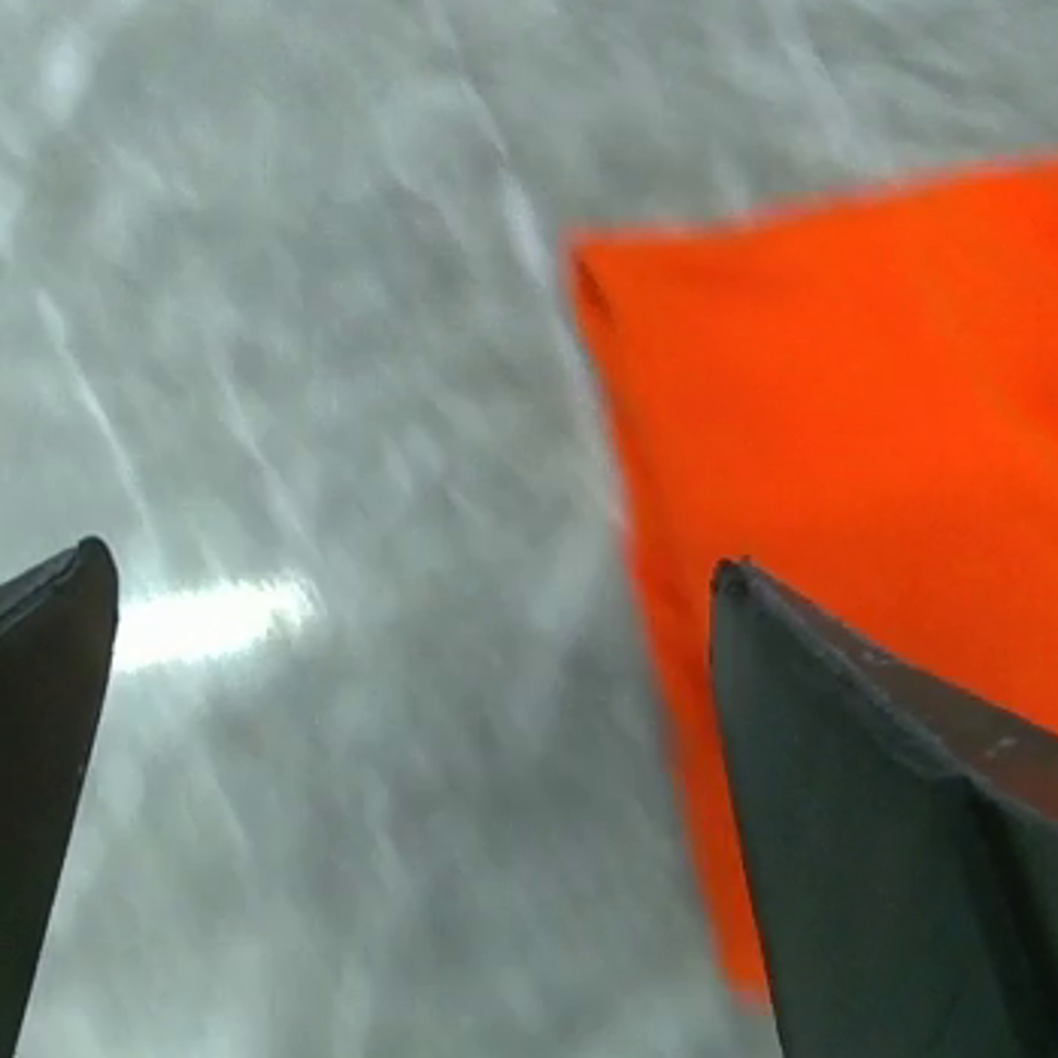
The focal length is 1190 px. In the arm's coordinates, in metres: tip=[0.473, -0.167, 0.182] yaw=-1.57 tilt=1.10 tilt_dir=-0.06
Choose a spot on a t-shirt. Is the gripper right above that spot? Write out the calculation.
T-shirt: pixel (1038, 468)
Going straight down, the gripper lands at: (362, 641)
Offset right in the picture ≈ 0.182 m
Offset up in the picture ≈ 0.048 m
Picture right, in the arm's axes = (cos(yaw), sin(yaw)) = (cos(-1.57), sin(-1.57)) = (0.001, -1.000)
Picture up, in the arm's axes = (-sin(yaw), cos(yaw)) = (1.000, 0.001)
Move = offset right × picture right + offset up × picture up = 0.182 × (0.001, -1.000) + 0.048 × (1.000, 0.001) = (0.048, -0.182) m
Goal = tip + move = (0.473, -0.167) + (0.048, -0.182) = (0.521, -0.349) m
Length of the move = √(0.048² + (-0.182)²) = 0.188 m
Lined up (within 0.02 m)? 0.188 ≥ 0.02, so no
